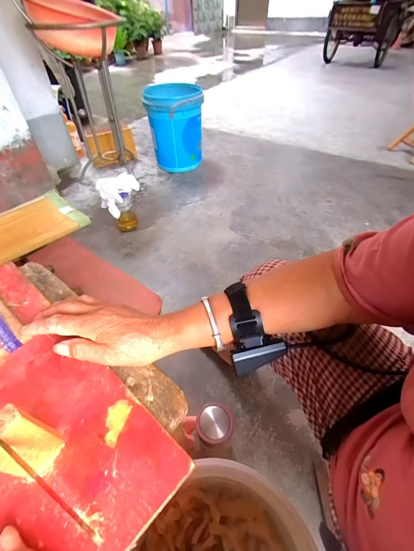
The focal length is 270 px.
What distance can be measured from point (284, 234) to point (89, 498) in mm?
1059

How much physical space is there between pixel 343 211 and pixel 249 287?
113.4 cm

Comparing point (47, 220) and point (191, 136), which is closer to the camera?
point (47, 220)

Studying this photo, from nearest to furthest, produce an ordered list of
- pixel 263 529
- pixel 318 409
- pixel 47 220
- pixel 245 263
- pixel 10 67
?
pixel 318 409
pixel 263 529
pixel 47 220
pixel 245 263
pixel 10 67

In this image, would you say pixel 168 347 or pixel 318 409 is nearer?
pixel 168 347

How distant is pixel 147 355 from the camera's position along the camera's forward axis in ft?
0.943

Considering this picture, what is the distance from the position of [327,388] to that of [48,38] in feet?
4.847

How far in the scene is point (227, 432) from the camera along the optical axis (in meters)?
0.465

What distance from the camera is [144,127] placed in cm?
207.6

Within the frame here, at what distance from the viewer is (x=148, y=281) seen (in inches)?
38.09

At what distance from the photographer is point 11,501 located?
8.33 inches

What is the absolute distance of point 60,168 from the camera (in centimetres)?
159.8

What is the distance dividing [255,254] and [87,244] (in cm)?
69.6

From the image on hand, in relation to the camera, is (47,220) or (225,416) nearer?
(225,416)

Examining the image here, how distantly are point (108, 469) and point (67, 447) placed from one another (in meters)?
0.043

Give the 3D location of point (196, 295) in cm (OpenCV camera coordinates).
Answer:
(-3.4, 6.5, 89.2)

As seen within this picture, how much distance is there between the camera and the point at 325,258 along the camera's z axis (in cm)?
30.8

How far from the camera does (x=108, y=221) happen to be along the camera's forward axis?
1206 millimetres

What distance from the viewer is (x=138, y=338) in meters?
0.283

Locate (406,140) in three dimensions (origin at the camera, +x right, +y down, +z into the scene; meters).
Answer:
(1.244, -0.842, 1.687)

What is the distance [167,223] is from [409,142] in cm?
163.4

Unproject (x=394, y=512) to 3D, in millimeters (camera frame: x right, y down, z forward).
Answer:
(163, 206, 235)

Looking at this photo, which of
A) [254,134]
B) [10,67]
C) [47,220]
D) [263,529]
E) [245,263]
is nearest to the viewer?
[263,529]
